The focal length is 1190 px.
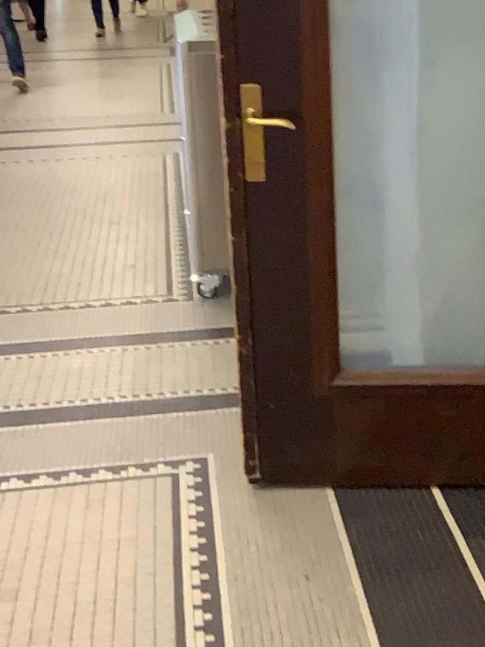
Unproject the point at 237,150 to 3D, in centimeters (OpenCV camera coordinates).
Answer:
(-1, -42, 286)

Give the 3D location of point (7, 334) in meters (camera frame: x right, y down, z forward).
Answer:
(-0.85, 0.04, 4.41)

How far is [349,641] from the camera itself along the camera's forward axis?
99.9 inches

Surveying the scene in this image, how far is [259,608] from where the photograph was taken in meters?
2.68

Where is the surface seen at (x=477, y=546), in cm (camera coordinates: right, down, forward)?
(57, 54, 287)

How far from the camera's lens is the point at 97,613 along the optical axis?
270cm

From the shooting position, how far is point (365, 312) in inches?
148

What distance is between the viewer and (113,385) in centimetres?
394

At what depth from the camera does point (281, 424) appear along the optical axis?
3108mm

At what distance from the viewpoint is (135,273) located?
4.95 meters

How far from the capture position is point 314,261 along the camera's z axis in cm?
295

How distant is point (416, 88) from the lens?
302 centimetres
